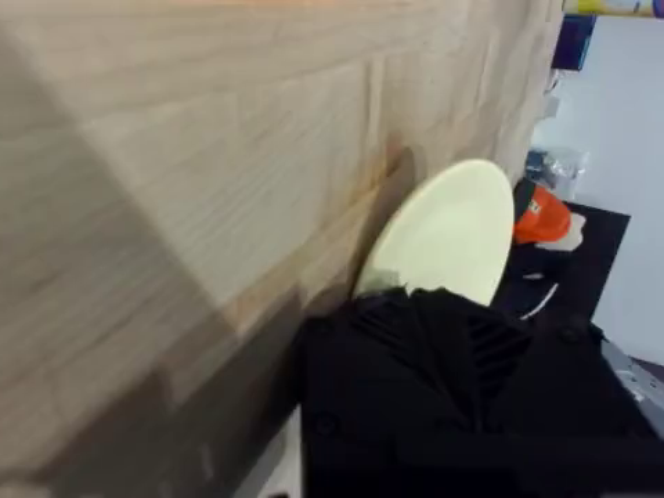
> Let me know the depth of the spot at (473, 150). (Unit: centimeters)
Looks like 41.8 cm.
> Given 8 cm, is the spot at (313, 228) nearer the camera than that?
No
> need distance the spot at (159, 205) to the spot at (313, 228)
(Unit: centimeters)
About 6.8 cm.
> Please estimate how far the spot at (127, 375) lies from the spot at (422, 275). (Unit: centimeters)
It's about 14.8 cm.
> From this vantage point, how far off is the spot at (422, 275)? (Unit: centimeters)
Looks like 21.1 cm.
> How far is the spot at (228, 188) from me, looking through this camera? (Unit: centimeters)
The camera is 9.7 cm from the spot at (228, 188).
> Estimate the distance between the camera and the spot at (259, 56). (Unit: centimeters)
Roughly 9.5 cm from the viewpoint.
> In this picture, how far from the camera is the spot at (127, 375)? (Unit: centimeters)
8.2 cm.
